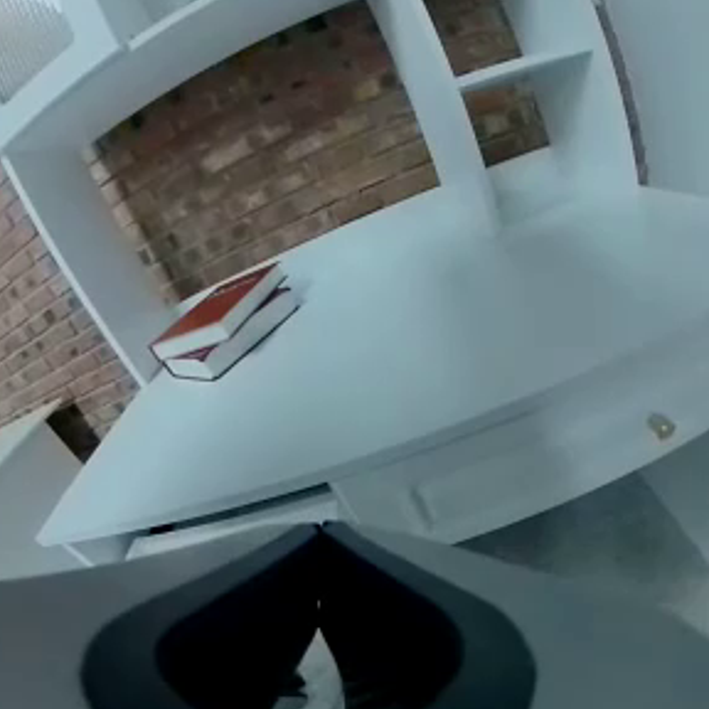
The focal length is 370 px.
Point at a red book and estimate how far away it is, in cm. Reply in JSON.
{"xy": [222, 308], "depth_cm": 57.5}
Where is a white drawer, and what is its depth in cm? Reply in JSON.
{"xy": [594, 432], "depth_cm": 28.4}
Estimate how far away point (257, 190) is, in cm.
79.6
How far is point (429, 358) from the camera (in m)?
0.368
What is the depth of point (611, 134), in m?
0.486
